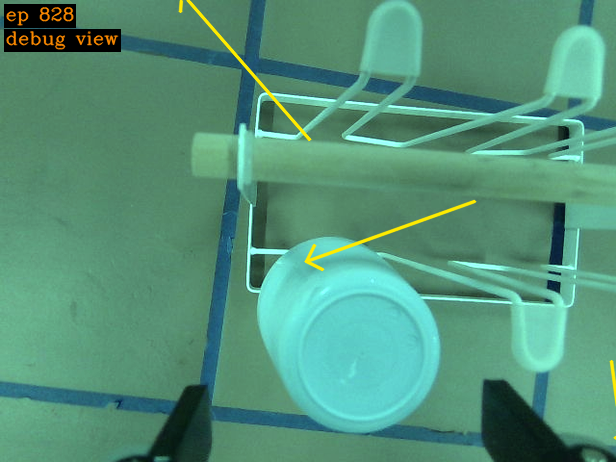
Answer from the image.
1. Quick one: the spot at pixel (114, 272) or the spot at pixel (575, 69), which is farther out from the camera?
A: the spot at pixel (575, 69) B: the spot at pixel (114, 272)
B
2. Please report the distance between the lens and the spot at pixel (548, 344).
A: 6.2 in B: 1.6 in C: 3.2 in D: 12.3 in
A
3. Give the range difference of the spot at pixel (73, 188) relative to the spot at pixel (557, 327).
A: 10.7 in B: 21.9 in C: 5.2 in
C
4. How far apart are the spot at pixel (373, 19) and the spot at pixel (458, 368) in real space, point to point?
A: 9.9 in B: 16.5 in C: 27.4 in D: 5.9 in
A
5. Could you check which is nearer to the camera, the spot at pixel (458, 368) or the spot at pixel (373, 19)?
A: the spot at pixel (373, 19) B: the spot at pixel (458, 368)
A
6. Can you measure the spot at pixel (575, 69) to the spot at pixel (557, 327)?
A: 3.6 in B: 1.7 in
A
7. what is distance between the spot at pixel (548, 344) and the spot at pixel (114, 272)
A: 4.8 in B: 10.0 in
B
